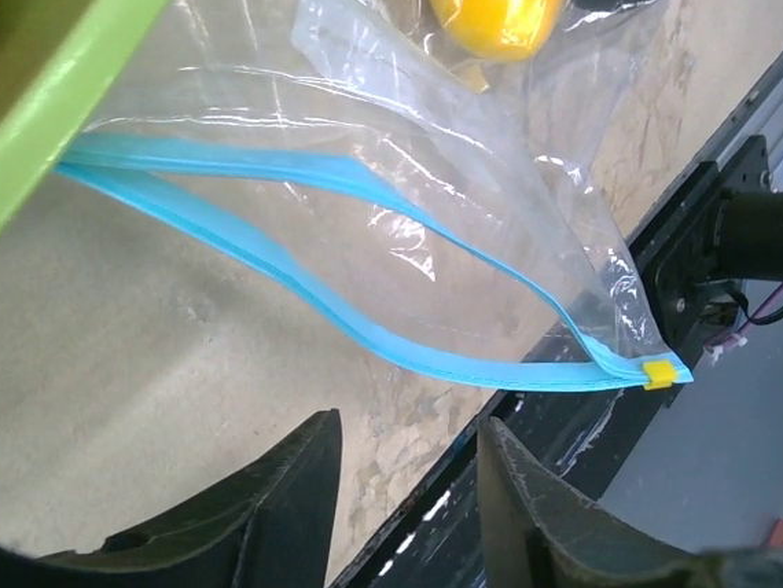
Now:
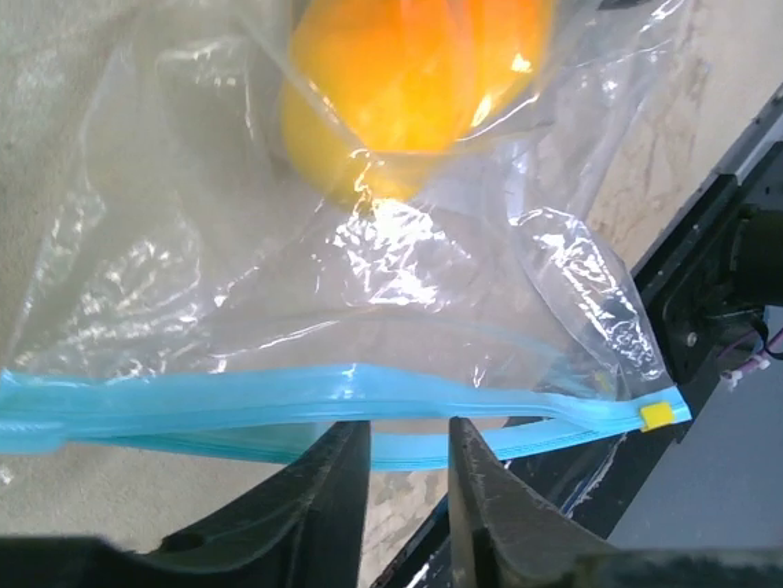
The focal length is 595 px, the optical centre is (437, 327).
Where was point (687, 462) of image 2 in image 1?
[675, 429]
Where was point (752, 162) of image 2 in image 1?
[730, 152]
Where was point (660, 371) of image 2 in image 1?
[656, 337]
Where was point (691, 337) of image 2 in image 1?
[680, 303]
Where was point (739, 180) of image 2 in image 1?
[719, 167]
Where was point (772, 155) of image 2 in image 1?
[748, 147]
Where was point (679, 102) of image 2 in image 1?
[668, 87]
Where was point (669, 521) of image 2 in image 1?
[659, 484]
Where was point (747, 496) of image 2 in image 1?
[727, 472]
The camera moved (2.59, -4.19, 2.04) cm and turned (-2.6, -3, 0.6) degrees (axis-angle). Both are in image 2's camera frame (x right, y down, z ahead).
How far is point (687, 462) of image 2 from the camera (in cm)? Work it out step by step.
Match in image 1: (675, 429)
Lens distortion: small
Without the rotation = (675, 429) rotated by (2.6, 3, -0.6) degrees = (711, 401)
Parallax in y = 401 - 462 = -61 px
Pixels from centre = 401 - 327 = 74 px
Depth = (focal length * move down - pixels from centre * move ahead) / parallax = (595 * (-4.19) - 74 * 2.04) / (-61) = (-2493.05 - 150.96) / (-61) = -2644.01 / (-61) = 43.3 cm
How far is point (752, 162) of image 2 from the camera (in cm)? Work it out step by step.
Match in image 1: (730, 152)
Lens distortion: small
Without the rotation = (730, 152) rotated by (2.6, 3, -0.6) degrees = (772, 113)
Parallax in y = 113 - 162 = -49 px
Pixels from centre = 113 - 327 = -214 px
Depth = (focal length * move down - pixels from centre * move ahead) / parallax = (595 * (-4.19) - (-214) * 2.04) / (-49) = (-2493.05 - (-436.56)) / (-49) = -2056.49 / (-49) = 42.0 cm
